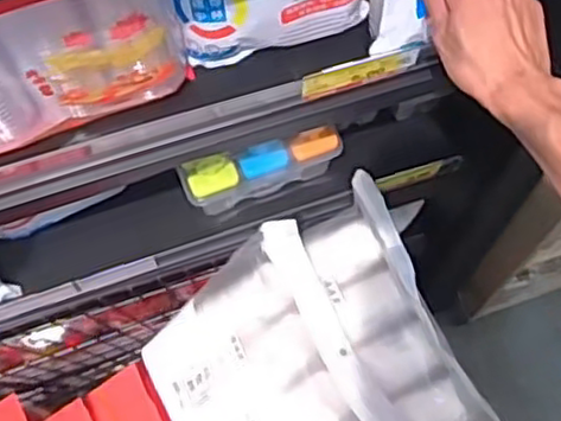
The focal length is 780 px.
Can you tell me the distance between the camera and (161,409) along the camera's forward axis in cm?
91.4

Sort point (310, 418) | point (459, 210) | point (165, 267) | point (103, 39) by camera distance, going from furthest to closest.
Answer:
point (459, 210), point (165, 267), point (310, 418), point (103, 39)

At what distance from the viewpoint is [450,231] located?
1378 millimetres

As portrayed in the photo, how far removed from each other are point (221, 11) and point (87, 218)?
0.409m

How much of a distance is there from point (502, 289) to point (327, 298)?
0.629m

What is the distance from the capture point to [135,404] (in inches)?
37.00

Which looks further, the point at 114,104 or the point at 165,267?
the point at 165,267

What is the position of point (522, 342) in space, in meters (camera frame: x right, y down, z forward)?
(0.449, 0.244, 1.424)

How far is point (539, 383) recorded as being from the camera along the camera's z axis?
1.415 metres

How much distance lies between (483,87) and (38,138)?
0.379 m

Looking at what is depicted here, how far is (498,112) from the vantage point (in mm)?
543

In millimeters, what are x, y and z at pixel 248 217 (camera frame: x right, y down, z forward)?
(-38, 9, 951)

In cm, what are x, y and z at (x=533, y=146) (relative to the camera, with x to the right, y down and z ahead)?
(17.4, -4.4, 52.6)

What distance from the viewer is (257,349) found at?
2.726ft

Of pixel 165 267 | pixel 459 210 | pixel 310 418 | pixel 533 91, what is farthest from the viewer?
pixel 459 210

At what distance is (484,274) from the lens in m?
1.390

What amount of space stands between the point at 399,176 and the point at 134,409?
0.427 meters

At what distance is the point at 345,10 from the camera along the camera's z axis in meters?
0.691

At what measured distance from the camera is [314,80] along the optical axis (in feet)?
2.247

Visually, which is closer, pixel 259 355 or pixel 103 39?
pixel 103 39

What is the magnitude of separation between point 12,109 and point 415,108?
0.524 m

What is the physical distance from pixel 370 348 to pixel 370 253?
10.4cm

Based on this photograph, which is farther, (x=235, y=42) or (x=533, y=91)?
(x=235, y=42)
